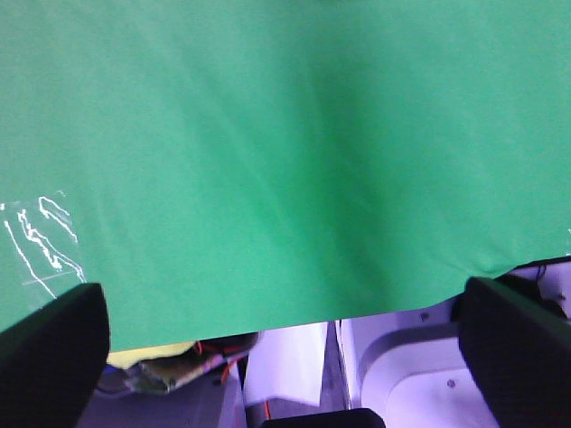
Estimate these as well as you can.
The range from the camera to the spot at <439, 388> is 37.2 centimeters.
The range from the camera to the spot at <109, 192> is 32.3 centimeters.
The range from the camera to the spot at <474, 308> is 11.5 centimeters.
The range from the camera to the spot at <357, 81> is 30.7 centimeters.
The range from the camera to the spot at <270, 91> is 30.8 centimeters.
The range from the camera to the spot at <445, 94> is 30.9 centimeters.
